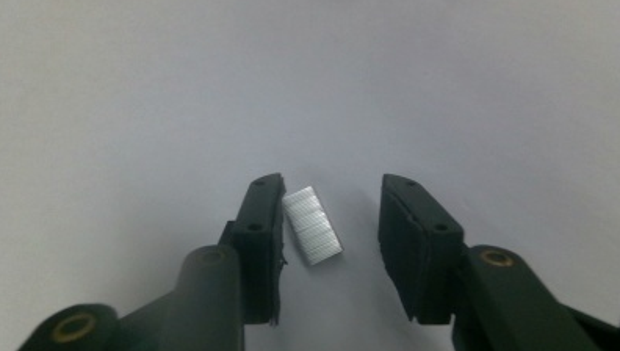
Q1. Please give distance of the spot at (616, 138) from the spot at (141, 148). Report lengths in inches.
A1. Approx. 7.0 in.

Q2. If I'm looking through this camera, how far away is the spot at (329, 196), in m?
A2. Approx. 0.124 m.

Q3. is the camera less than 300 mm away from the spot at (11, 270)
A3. Yes.

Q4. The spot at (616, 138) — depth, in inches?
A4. Approx. 5.1 in.

